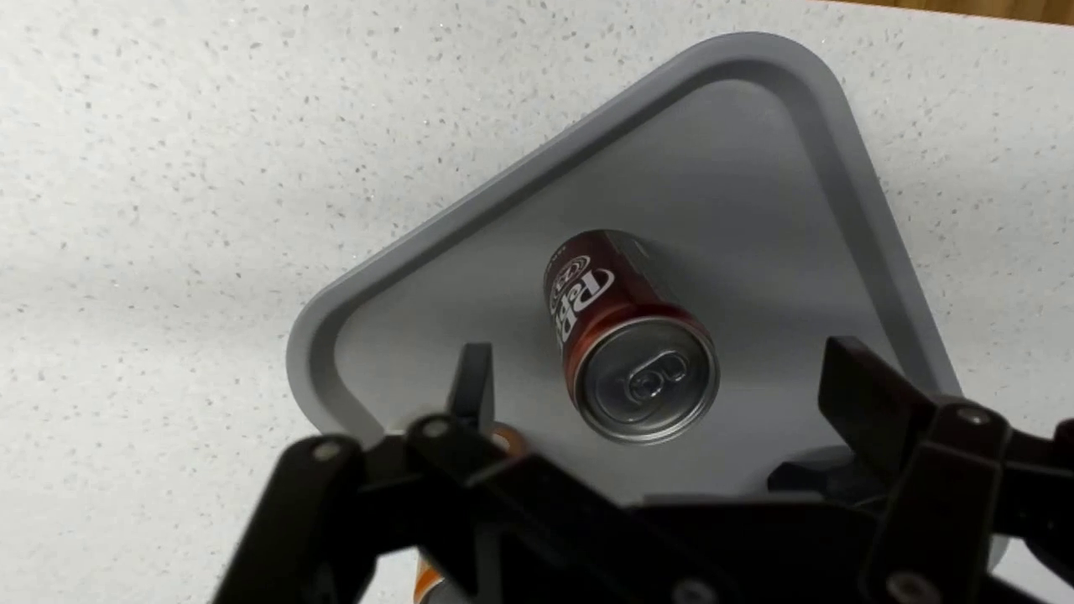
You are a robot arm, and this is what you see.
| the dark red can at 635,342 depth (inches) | 8.5 |
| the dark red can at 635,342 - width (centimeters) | 4.8 |
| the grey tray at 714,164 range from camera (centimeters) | 30.1 |
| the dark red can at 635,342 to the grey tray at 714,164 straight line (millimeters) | 127 |
